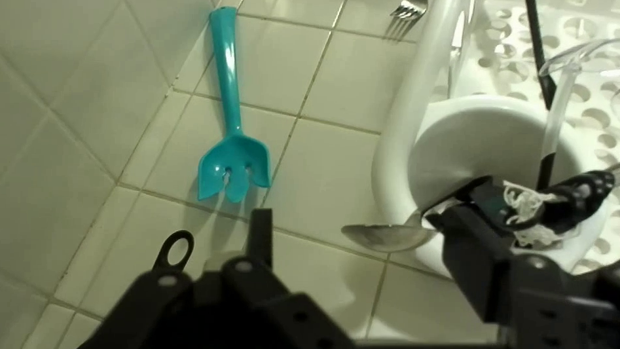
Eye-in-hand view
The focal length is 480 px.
What's the distance to the utensil cup at (461,150) from the camera position?
A) 8cm
B) 33cm
C) 20cm
D) 13cm
Answer: B
how far away is the spot at pixel (7,6) from the camera in this shot
A) 18cm
B) 28cm
Answer: B
farther from camera: the spot at pixel (68,248) than the spot at pixel (474,103)?
A) No
B) Yes
Answer: B
Kindly provide the distance between the spot at pixel (373,310) and the spot at pixel (474,103).
A) 16cm
B) 8cm
Answer: A
Work out how far the spot at pixel (465,82) is from the camera's viewpoint.
A) 30cm
B) 44cm
Answer: B
